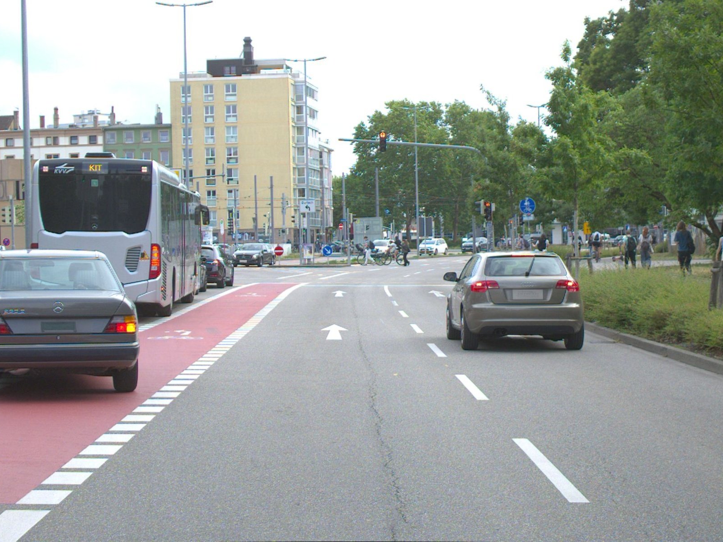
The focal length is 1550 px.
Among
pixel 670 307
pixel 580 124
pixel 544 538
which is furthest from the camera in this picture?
pixel 580 124

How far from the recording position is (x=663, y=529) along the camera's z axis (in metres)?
8.28

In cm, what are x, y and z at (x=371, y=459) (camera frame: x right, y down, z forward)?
(7, 133, 1097)

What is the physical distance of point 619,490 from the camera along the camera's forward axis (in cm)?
959

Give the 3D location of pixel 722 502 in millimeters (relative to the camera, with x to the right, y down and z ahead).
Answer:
(2121, 1352, 9113)

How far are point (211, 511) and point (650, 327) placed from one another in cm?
1652

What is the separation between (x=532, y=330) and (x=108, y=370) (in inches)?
329

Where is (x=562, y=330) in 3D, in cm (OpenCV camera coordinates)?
(278, 82, 2144)

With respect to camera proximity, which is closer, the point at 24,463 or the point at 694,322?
the point at 24,463

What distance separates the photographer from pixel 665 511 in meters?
8.84

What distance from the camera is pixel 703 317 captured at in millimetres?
22347

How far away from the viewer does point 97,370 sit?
47.7 feet

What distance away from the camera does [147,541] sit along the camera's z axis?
309 inches

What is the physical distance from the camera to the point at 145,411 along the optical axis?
543 inches

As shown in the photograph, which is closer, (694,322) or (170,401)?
(170,401)

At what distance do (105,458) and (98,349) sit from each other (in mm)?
3450

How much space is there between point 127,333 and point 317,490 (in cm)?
498

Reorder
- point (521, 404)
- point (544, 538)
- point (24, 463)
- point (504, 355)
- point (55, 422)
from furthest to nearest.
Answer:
point (504, 355), point (521, 404), point (55, 422), point (24, 463), point (544, 538)

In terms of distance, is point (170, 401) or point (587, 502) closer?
point (587, 502)

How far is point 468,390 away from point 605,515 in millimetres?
7466

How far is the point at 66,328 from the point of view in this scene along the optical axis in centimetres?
1427

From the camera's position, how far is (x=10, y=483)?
9686 mm

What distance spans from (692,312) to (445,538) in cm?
1462
